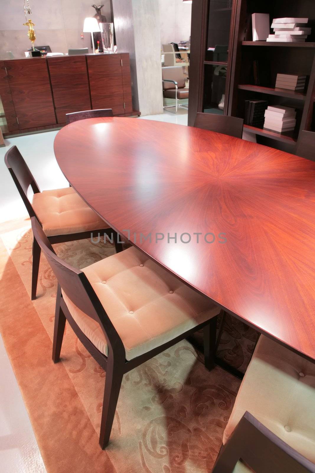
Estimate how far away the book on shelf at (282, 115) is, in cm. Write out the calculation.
Edges: (264, 113), (295, 116)
Real size ≈ 27.3 cm
Size in the image = √((295 − 264)² + (116 − 113)²) = 31 px
Focal length ≈ 320 px
Distance = focal length × real size ÷ size in the image = 320 × 27.3 ÷ 31 = 281.8 cm
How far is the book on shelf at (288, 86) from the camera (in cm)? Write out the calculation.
Edges: (275, 85), (304, 88)
Real size ≈ 24.7 cm
Size in the image = √((304 − 275)² + (88 − 85)²) = 29 px
Distance = focal length × real size ÷ size in the image = 320 × 24.7 ÷ 29 = 272.6 cm
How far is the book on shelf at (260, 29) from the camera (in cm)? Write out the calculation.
Edges: (260, 13), (261, 41)
Real size ≈ 24.5 cm
Size in the image = √((261 − 260)² + (41 − 13)²) = 28 px
Distance = focal length × real size ÷ size in the image = 320 × 24.5 ÷ 28 = 280.0 cm
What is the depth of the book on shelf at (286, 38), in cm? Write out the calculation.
Edges: (267, 38), (305, 39)
Real size ≈ 30.8 cm
Size in the image = √((305 − 267)² + (39 − 38)²) = 38 px
Distance = focal length × real size ÷ size in the image = 320 × 30.8 ÷ 38 = 259.4 cm
